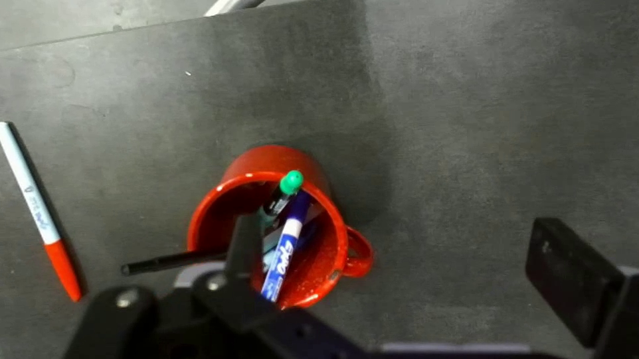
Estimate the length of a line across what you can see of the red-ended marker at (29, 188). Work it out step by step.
True span ≈ 14.3 cm
Endpoints: (1, 122), (77, 300)
Span in pixels = √((77 - 1)² + (300 - 122)²) = 194 px
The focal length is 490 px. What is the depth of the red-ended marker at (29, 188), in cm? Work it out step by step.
Distance from the camera = focal length · true span / span in pixels = 490 · 14.3 / 194 = 36.1 cm
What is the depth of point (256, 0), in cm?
39.8
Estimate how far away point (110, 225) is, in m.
0.365
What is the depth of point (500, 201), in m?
0.355
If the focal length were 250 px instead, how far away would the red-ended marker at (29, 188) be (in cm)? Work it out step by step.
Distance from the camera = focal length · true span / span in pixels = 250 · 14.3 / 194 = 18.4 cm
